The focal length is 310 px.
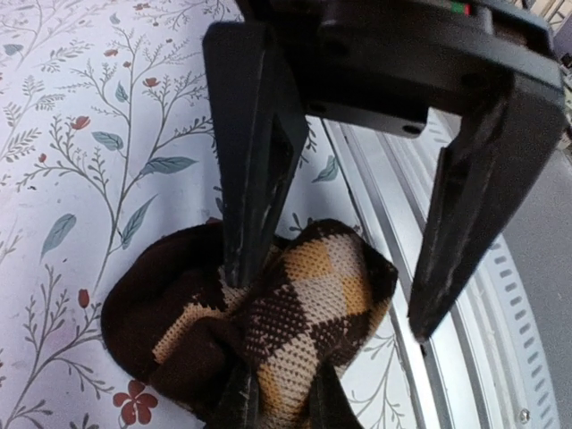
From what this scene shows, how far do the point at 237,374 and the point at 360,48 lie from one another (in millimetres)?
93

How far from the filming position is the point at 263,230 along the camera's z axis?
0.326ft

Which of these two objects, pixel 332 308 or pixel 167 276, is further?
pixel 167 276

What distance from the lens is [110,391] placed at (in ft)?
0.297

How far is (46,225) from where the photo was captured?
115 mm

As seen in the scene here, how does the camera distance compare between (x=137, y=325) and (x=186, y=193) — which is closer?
(x=137, y=325)

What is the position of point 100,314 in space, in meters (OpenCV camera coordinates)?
(-0.075, 0.043, 0.105)

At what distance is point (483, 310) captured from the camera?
0.154 m

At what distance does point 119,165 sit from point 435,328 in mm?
156

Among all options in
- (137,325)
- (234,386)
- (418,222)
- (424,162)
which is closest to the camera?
(234,386)

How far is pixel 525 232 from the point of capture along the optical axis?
0.206m

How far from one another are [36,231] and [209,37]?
0.392 feet

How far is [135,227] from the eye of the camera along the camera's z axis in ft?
0.423

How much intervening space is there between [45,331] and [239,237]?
0.097 m

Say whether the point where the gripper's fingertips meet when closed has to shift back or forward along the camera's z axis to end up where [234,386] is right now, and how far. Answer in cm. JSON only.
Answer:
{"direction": "back", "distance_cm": 2.6}

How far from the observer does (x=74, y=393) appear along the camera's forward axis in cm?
8.5

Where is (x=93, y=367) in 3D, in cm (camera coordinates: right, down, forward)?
(-7.5, 6.2, 9.3)

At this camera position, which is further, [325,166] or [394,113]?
[325,166]

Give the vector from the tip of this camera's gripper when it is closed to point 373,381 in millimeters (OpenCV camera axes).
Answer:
(41, 26, 26)

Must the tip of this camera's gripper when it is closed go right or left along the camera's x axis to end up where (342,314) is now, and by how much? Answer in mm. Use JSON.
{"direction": "right", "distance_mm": 17}

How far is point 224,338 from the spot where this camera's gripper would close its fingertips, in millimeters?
24

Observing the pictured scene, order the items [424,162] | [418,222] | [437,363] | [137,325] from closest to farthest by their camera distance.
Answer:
[137,325], [437,363], [418,222], [424,162]

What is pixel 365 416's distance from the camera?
0.361 ft

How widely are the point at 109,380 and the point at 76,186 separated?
94mm

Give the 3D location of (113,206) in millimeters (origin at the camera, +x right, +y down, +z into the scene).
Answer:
(-81, -2, 131)

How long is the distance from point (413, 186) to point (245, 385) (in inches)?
6.61

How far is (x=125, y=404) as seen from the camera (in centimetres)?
9.0
